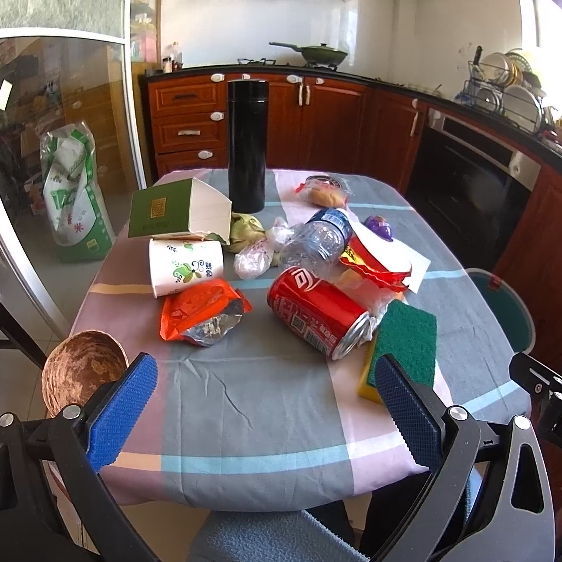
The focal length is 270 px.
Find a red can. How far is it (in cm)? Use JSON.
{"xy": [319, 313], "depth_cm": 23.7}
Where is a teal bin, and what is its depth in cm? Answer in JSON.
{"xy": [491, 284], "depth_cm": 45.6}
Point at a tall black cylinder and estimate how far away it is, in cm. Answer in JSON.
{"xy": [247, 97], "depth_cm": 32.0}
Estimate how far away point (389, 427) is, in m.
0.202
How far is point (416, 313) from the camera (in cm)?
26.1
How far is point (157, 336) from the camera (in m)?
0.268
